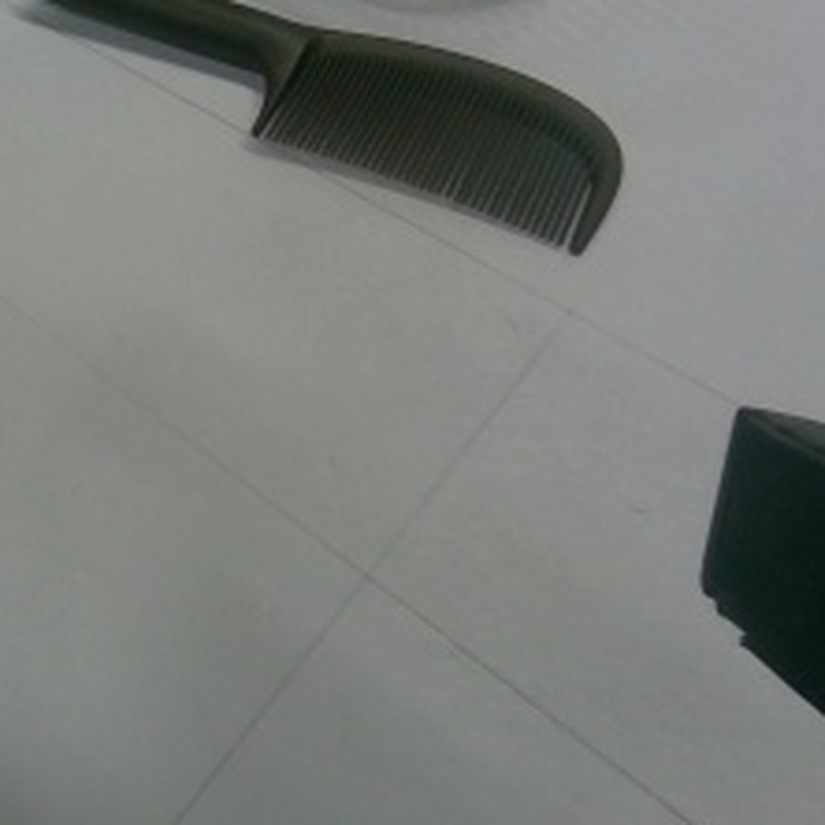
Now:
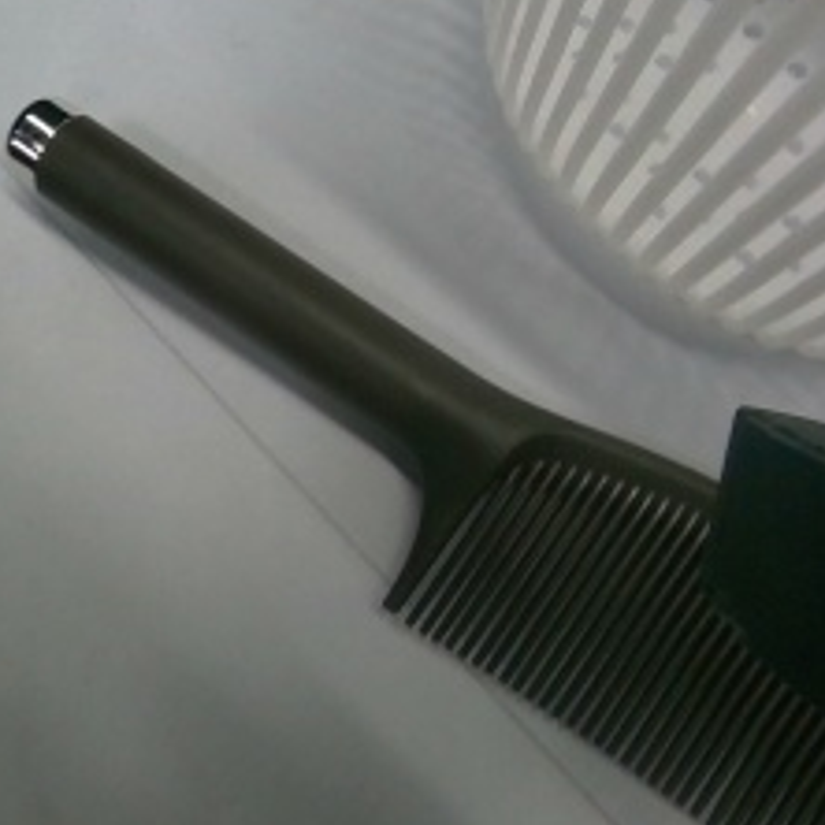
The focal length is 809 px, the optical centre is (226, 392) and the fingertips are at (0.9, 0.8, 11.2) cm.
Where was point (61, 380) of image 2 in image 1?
[50, 88]
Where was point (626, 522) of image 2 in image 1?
[387, 74]
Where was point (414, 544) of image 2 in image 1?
[262, 103]
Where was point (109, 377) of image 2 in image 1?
[79, 81]
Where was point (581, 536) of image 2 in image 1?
[360, 84]
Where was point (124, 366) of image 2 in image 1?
[87, 75]
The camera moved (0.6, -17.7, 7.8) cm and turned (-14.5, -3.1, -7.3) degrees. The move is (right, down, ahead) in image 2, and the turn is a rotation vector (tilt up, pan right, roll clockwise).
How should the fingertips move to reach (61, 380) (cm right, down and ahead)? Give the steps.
In image 1: (50, 88)
Lens distortion: small
With the camera's turn undone = (50, 88) rotated by (14.5, 3.1, 7.3) degrees = (133, -193)
Parallax in y = -193 − 380 = -573 px
Pixels from centre = -193 − 392 = -585 px
Depth = (focal length × move down − pixels from centre × move ahead) / parallax = (809 × (-17.7) − (-585) × 7.8) / (-573) = (-14319.3 − (-4563)) / (-573) = -9756.3 / (-573) = 17.0 cm
Right of the camera = (x − centre x) × depth / focal length = (61 − 226) × 17.0 / 809 = -3.5 cm
Down from the camera = (y − centre y) × depth / focal length = (380 − 392) × 17.0 / 809 = -0.3 cm
Offset = (right, down, depth) − fingertips = (-3.5, -0.3, 17.0) − (0.9, 0.8, 11.2) = (-4.4, -1.1, 5.8) cm
If I closed now, would that point be between the fingertips? no
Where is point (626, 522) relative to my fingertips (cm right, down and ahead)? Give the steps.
In image 1: (387, 74)
Lens distortion: small
With the camera's turn undone = (387, 74) rotated by (14.5, 3.1, 7.3) degrees = (521, -170)
Parallax in y = -170 − 522 = -692 px
Pixels from centre = -170 − 392 = -562 px
Depth = (focal length × move down − pixels from centre × move ahead) / parallax = (809 × (-17.7) − (-562) × 7.8) / (-692) = (-14319.3 − (-4383.6)) / (-692) = -9935.7 / (-692) = 14.4 cm
Right of the camera = (x − centre x) × depth / focal length = (626 − 226) × 14.4 / 809 = 7.1 cm
Down from the camera = (y − centre y) × depth / focal length = (522 − 392) × 14.4 / 809 = 2.3 cm
Offset = (right, down, depth) − fingertips = (7.1, 2.3, 14.4) − (0.9, 0.8, 11.2) = (6.2, 1.5, 3.2) cm
If I closed now, would that point be between the fingertips? no
